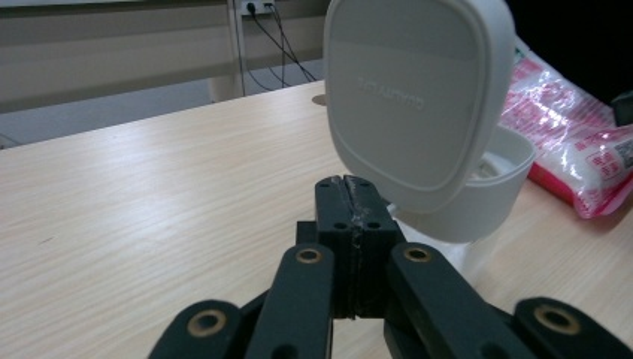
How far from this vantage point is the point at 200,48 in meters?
1.422

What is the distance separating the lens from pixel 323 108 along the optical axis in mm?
473

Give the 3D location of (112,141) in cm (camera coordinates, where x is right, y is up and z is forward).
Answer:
(-24.4, 4.4, 38.7)

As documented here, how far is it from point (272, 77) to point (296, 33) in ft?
0.787

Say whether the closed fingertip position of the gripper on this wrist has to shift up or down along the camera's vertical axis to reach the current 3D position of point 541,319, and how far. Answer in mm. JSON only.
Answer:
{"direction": "down", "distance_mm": 17}

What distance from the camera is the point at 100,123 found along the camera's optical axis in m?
1.857

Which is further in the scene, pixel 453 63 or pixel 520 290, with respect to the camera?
pixel 520 290

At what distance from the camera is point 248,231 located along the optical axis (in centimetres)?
26.0

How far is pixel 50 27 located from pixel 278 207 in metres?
1.362

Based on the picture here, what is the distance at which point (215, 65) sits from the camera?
1.495 meters

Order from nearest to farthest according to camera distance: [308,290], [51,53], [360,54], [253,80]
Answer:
1. [308,290]
2. [360,54]
3. [51,53]
4. [253,80]

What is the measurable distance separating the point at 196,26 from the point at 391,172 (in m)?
1.486

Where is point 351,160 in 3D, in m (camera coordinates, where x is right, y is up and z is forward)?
(0.018, 0.008, 0.157)

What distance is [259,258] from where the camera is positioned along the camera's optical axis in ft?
0.778

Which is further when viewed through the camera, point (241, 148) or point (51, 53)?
point (51, 53)

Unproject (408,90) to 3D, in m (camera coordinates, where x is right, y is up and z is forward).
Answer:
(0.033, 0.031, 0.115)

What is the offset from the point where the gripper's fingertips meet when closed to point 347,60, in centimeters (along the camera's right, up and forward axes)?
(0.2, 5.5, 2.0)

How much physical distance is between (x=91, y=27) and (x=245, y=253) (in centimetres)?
137.8

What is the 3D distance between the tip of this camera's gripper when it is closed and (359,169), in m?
0.045

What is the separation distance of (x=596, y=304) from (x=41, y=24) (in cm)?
158.2

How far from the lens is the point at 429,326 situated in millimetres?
54

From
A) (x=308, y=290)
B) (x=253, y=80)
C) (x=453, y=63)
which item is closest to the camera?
(x=308, y=290)

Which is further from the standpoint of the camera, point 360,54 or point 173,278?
point 173,278

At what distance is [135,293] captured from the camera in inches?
8.30

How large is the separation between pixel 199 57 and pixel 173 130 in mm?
1186

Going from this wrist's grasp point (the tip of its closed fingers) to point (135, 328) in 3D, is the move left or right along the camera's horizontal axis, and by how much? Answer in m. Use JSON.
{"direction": "left", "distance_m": 0.118}

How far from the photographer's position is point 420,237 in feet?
0.540
